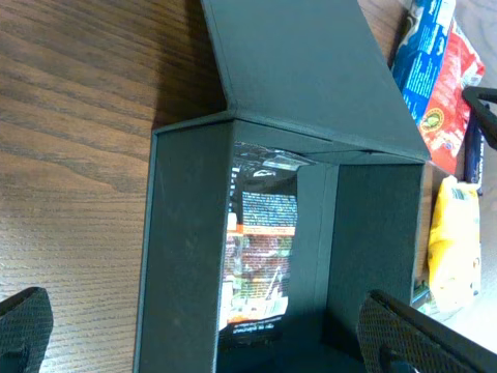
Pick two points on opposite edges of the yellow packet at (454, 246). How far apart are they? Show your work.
Real size ≈ 18.1 cm
Edge pixels: (454, 177), (454, 309)
Apparent size = 309 - 177 = 132 px
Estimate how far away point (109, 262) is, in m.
0.210
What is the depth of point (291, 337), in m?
0.302
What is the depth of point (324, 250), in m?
0.322
